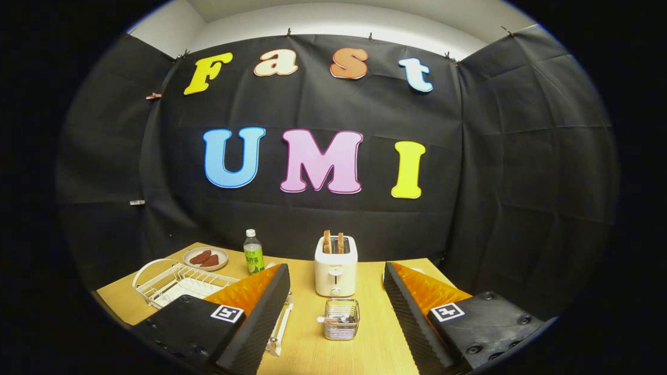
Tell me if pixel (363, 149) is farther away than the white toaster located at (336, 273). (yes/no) yes
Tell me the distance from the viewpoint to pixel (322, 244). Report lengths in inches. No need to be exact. 23 in
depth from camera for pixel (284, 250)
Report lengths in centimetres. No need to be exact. 82 cm
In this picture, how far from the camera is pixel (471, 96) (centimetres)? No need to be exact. 84 cm
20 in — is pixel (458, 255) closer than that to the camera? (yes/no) no
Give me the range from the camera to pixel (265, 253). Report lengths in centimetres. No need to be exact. 82 cm
